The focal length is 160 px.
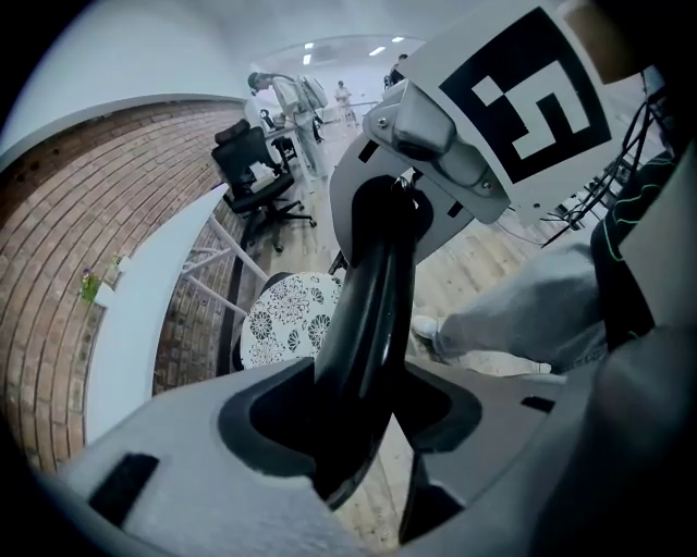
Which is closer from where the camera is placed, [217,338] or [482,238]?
[217,338]

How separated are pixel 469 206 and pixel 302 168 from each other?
1.916 metres

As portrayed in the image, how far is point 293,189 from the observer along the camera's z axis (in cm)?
190.3

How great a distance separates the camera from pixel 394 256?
0.103 m

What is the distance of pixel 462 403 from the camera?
4.5cm

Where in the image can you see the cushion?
[290, 322]

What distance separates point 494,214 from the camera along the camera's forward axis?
8.6cm

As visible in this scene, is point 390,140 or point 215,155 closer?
point 390,140

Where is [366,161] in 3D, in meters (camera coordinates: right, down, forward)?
(0.013, -0.077, 0.094)

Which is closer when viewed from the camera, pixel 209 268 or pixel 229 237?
pixel 229 237

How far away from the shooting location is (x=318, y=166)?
1.873m

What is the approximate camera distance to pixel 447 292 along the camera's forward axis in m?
0.901

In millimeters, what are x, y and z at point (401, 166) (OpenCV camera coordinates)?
(34, -71, 89)

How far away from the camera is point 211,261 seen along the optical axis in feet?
1.922

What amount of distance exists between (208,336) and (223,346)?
126mm

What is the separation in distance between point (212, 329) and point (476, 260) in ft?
5.911

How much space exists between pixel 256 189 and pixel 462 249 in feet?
5.278

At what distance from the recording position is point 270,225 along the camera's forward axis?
1544 millimetres
